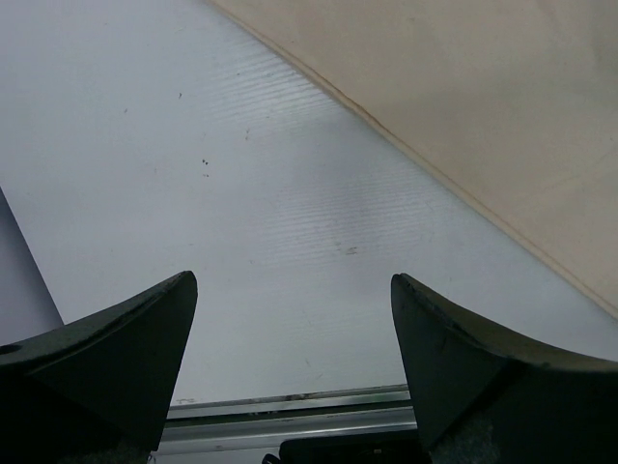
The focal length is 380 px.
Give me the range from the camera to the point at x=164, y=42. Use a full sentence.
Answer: The range from the camera to the point at x=164, y=42 is 26.6 cm.
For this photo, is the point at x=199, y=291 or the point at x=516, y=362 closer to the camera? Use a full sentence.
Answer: Between the point at x=199, y=291 and the point at x=516, y=362, the lens is nearest to the point at x=516, y=362.
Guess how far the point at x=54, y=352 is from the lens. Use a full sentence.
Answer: The estimated depth of the point at x=54, y=352 from the camera is 7.2 cm.
